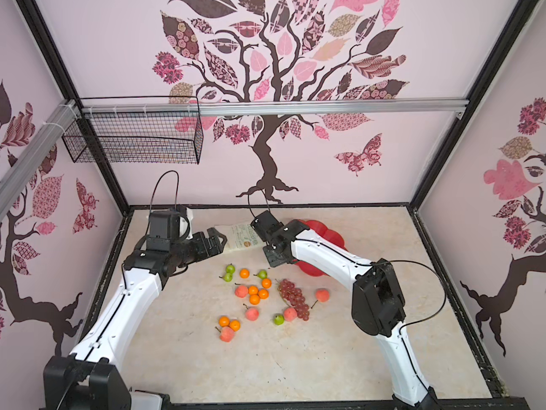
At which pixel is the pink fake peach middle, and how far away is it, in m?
(251, 313), 0.906 m
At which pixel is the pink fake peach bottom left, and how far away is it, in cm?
(227, 334), 86.7 cm
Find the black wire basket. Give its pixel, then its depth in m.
(90, 142), 0.975 m
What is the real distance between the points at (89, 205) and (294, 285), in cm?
73.5
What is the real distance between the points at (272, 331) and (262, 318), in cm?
4.9
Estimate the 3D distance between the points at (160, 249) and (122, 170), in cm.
82.1
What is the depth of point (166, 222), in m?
0.615
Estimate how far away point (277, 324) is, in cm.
91.6
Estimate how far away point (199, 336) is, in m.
0.904
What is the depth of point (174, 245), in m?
0.674
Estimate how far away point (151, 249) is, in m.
0.627
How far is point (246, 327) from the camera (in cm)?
91.9
